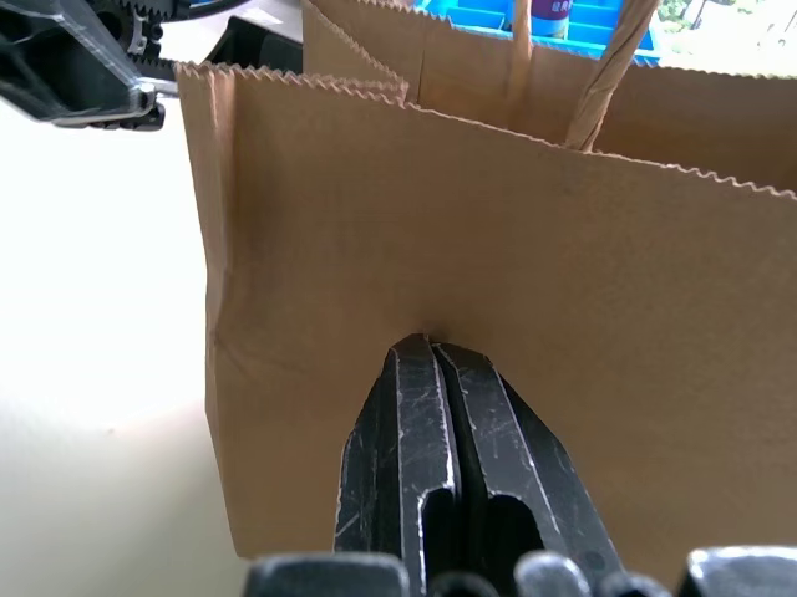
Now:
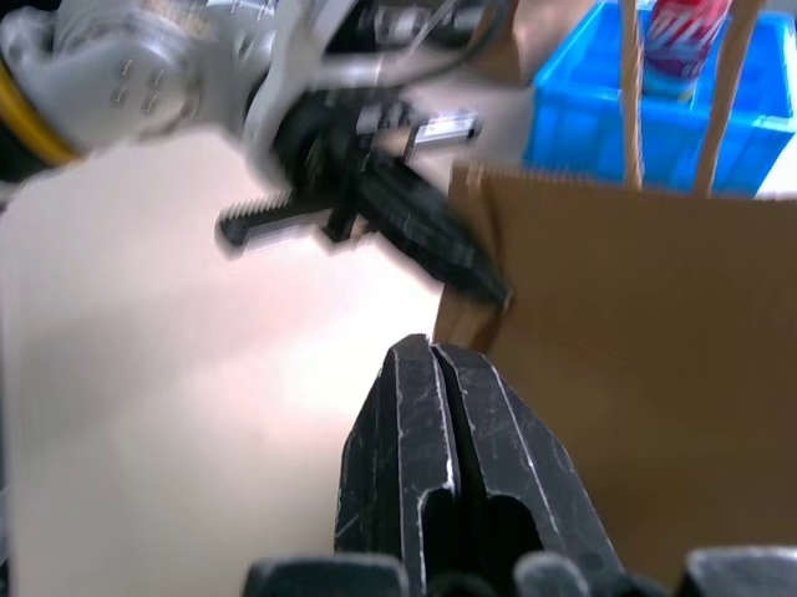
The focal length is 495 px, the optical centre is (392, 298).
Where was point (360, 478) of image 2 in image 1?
on the gripper
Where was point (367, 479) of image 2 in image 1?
on the gripper
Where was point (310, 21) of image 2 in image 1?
out of view
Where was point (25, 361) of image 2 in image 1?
out of view
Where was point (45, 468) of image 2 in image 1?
out of view
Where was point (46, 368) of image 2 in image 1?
out of view
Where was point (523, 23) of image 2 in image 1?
out of view
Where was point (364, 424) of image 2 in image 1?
on the gripper
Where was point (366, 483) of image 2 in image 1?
on the gripper
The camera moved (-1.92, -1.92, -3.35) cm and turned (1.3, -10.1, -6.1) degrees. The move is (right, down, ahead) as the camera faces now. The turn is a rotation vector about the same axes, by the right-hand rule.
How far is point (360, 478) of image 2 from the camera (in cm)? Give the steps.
Match in image 1: it moves with the camera, so can't triangulate
Depth by eye ≈ 6.2 cm
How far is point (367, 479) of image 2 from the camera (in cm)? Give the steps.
Match in image 1: it moves with the camera, so can't triangulate
Depth by eye ≈ 6.1 cm
